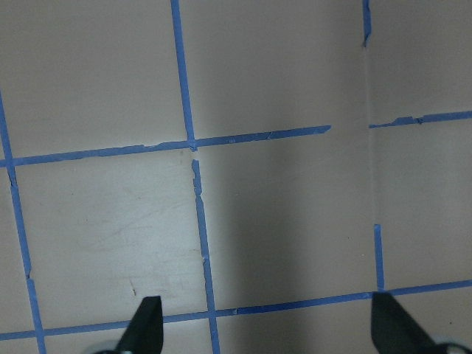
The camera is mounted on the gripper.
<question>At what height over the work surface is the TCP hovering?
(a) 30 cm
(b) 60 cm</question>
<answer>(a)</answer>
